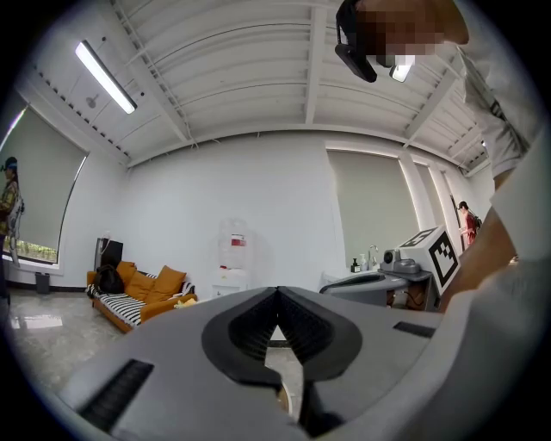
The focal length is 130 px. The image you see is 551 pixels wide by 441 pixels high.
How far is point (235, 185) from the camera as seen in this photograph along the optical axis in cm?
158.9

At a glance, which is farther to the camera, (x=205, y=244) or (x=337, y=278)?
(x=205, y=244)

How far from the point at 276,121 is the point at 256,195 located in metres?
1.219

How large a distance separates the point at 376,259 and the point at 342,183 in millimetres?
1066

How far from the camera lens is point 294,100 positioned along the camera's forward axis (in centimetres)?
142.3

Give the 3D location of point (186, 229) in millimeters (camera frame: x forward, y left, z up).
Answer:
(1475, 1153, -120)

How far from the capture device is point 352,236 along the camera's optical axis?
1.403 metres

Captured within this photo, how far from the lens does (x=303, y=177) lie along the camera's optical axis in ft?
5.106

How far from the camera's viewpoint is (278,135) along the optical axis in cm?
179.6

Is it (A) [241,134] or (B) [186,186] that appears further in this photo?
(A) [241,134]

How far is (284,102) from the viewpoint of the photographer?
1.461m

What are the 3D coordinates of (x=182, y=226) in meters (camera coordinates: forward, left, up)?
(1.490, 1.236, -0.089)

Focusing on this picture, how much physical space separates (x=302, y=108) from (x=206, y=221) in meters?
2.072

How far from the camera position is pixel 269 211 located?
4.778ft

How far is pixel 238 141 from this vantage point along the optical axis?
182.7 centimetres

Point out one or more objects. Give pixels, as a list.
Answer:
- orange sofa [142, 288]

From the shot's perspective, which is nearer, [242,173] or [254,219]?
[254,219]

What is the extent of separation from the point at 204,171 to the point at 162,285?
159.6 cm
